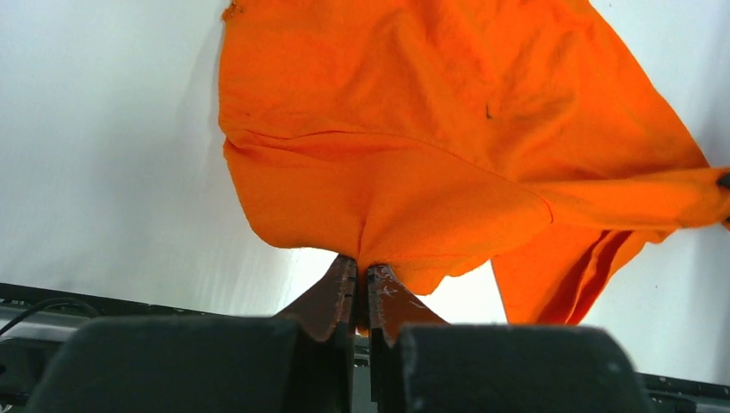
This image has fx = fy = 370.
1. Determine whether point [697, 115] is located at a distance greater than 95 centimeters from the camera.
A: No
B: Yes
A: No
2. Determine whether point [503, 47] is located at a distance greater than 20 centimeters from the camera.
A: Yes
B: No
A: Yes
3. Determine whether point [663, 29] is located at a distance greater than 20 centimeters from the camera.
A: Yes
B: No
A: Yes
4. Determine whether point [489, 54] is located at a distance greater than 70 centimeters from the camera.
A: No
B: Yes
A: No
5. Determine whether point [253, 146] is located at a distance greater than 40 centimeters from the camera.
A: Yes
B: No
B: No
